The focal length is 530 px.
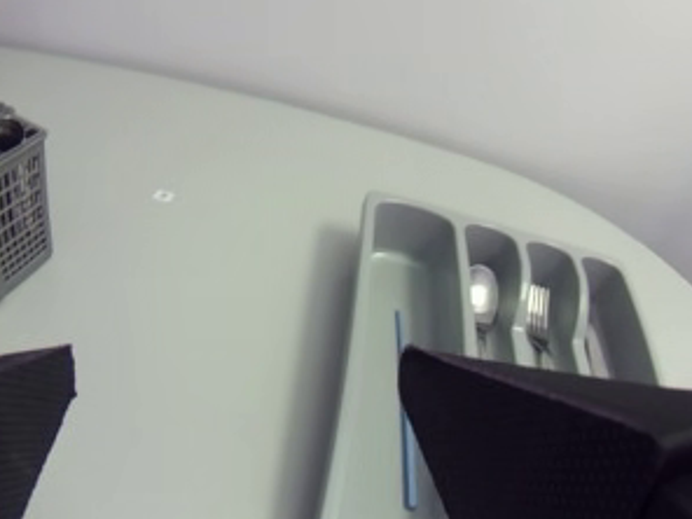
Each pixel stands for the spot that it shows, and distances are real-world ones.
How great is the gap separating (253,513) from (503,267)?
0.309 meters

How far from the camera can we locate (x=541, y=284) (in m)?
0.506

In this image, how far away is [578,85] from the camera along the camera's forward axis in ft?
2.135

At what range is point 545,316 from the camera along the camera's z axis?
48.5 centimetres

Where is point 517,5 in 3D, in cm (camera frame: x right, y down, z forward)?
(23.1, -31.1, 59.6)

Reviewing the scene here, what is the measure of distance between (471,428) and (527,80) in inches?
26.47

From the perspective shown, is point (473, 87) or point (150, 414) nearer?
point (150, 414)

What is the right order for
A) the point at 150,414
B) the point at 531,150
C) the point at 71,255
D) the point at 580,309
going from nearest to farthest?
the point at 150,414 < the point at 71,255 < the point at 580,309 < the point at 531,150

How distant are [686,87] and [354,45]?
490 millimetres

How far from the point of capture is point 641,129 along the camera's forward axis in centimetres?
67.7

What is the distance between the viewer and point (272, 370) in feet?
1.233

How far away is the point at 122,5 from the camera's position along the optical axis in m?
0.630

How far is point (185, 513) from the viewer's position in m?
0.278

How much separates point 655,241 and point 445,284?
1.842 ft

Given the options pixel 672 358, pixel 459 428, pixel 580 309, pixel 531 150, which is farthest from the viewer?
pixel 531 150

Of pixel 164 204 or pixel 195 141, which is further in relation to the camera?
pixel 195 141

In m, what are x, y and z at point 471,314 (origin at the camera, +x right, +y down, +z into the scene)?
(0.095, 0.041, 0.392)

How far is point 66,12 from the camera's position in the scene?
637 mm

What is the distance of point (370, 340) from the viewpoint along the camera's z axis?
420 mm

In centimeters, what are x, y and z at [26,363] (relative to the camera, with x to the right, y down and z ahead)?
(-4.9, 1.7, 7.2)

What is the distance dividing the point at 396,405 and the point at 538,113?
19.22 inches

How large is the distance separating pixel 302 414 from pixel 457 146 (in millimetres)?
495

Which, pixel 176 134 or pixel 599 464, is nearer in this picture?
pixel 599 464
